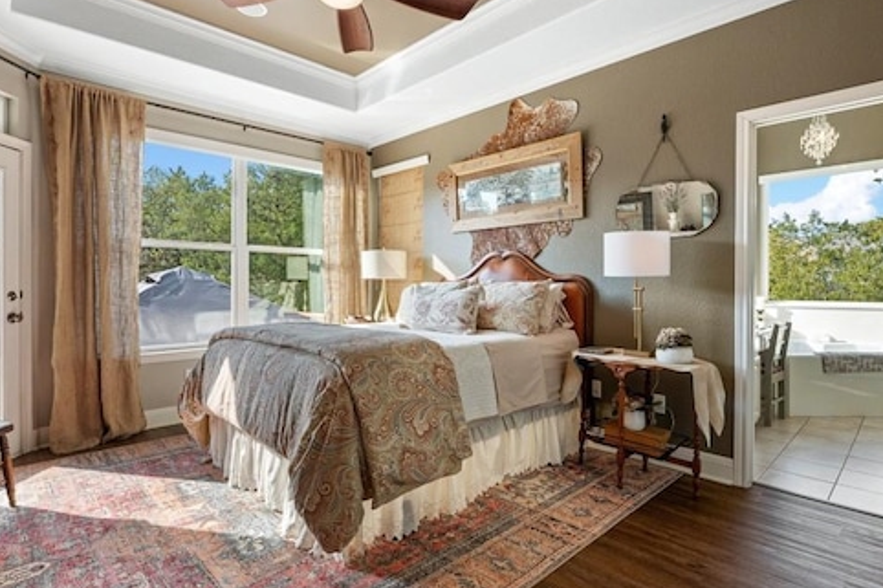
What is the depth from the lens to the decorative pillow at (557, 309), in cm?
346.2
